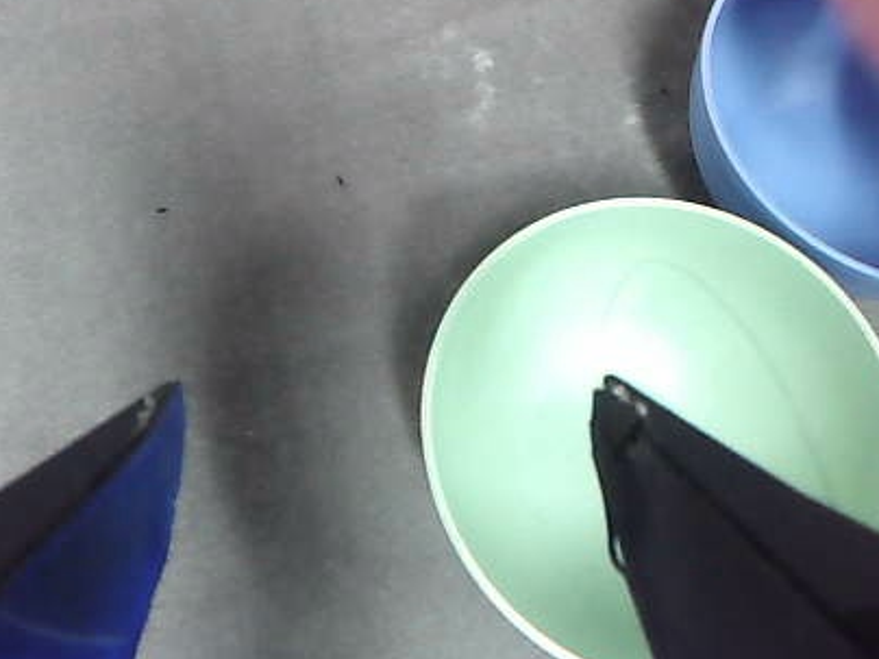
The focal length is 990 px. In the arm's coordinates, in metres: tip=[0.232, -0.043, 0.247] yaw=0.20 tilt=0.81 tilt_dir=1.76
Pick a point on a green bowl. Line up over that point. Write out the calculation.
Green bowl: pixel (638, 362)
Spot straight below the gripper: (382, 590)
Gap right in the image ≈ 0.096 m
Gap up in the image ≈ 0.078 m
Image right, in the arm's axes = (cos(yaw), sin(yaw)) = (cos(0.20), sin(0.20)) = (0.980, 0.199)
Image up, in the arm's axes = (-sin(yaw), cos(yaw)) = (-0.199, 0.980)
Move = gap right * image right + gap up * image up = 0.096 * (0.980, 0.199) + 0.078 * (-0.199, 0.980) = (0.079, 0.096) m
Goal = tip + move = (0.232, -0.043) + (0.079, 0.096) = (0.311, 0.053) m
Distance to move = sqrt(0.079^2 + 0.096^2) = 0.124 m
Lined up to begin with (within 0.02 m)? 0.124 >= 0.02, so no
